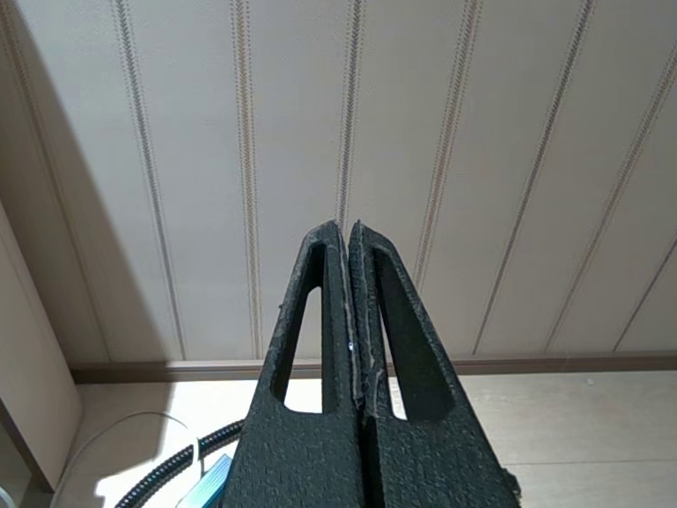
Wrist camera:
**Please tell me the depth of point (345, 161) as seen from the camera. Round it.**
26 in.

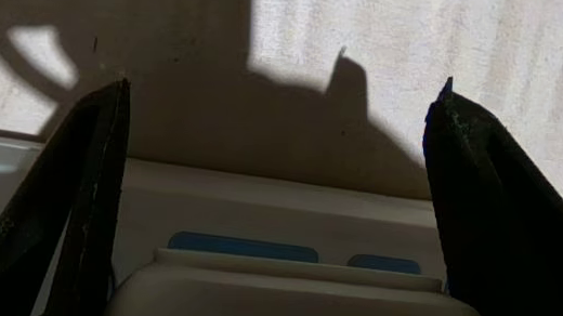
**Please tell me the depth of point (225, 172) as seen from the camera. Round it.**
7 in.

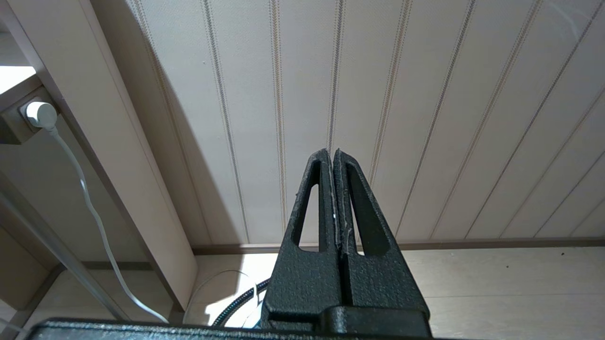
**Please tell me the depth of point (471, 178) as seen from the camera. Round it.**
30 in.

